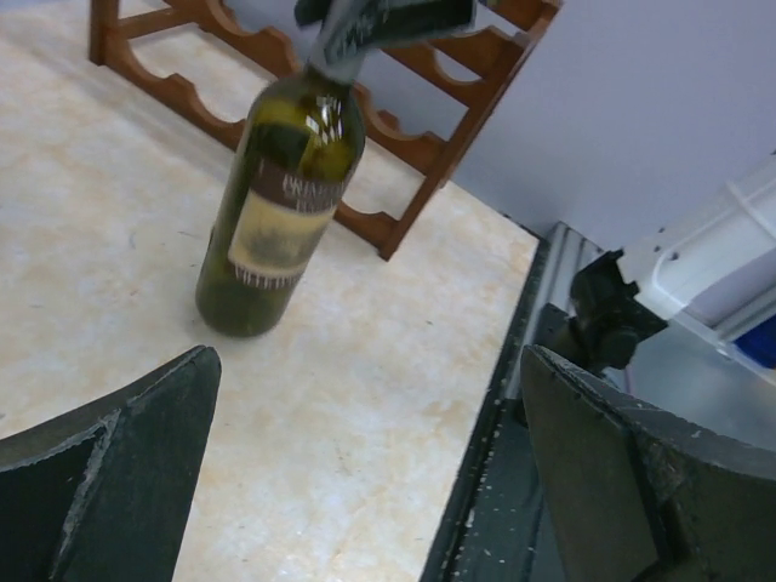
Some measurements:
1. Taking image rows numbered from the bottom, is the row of the scalloped rack rail at pixel (489, 51) minus the row of the olive-green wine bottle at pixel (303, 140) negative or positive?
positive
2. A helper must lay a rope straight from the camera to one object. Which requires the longest rope, the olive-green wine bottle at pixel (303, 140) or the scalloped rack rail at pixel (489, 51)?
the scalloped rack rail
3. Looking from the camera, should the label 'the scalloped rack rail at pixel (489, 51) is on the left of the olive-green wine bottle at pixel (303, 140)' be rejected?
yes
4. Asked to hand over the right-hand one of the two as seen in the picture, which would you give, the scalloped rack rail at pixel (489, 51) or the olive-green wine bottle at pixel (303, 140)?
the scalloped rack rail
5. Which of the olive-green wine bottle at pixel (303, 140) or the scalloped rack rail at pixel (489, 51) would a wiper moving upward from the image's bottom border reach sooner?
the olive-green wine bottle
